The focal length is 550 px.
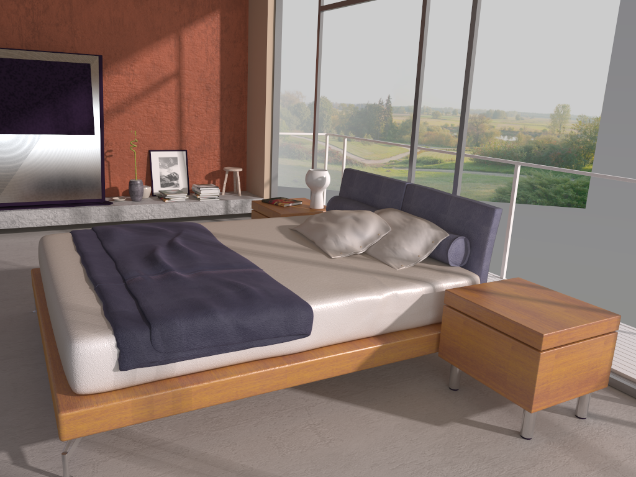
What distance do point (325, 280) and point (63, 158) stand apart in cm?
406

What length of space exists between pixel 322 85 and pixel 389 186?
19863 millimetres

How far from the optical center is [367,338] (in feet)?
9.46

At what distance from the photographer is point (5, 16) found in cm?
563

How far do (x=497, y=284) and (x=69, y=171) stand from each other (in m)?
4.67

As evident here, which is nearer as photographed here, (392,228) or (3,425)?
(3,425)

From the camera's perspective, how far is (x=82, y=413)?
214cm

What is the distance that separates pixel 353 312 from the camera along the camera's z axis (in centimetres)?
277

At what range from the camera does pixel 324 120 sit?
76.5 ft

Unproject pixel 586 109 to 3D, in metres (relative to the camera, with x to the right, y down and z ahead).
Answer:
(10.44, -5.02, 21.45)

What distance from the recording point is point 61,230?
597 centimetres

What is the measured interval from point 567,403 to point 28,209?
5.24 metres

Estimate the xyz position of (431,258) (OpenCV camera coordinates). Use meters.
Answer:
(0.72, 0.13, 3.47)

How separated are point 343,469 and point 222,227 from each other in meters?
2.15

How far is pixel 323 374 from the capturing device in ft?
8.82

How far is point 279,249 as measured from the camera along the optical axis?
3.51 meters

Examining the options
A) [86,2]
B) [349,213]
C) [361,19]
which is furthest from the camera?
[361,19]

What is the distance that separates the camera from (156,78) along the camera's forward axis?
21.3 feet

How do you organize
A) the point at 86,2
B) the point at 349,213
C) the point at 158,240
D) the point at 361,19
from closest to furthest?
the point at 158,240
the point at 349,213
the point at 86,2
the point at 361,19

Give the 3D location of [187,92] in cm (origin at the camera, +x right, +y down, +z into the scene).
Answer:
(-159, -177, 670)

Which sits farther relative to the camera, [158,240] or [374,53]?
[374,53]

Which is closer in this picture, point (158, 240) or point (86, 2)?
point (158, 240)

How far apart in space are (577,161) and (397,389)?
2175cm
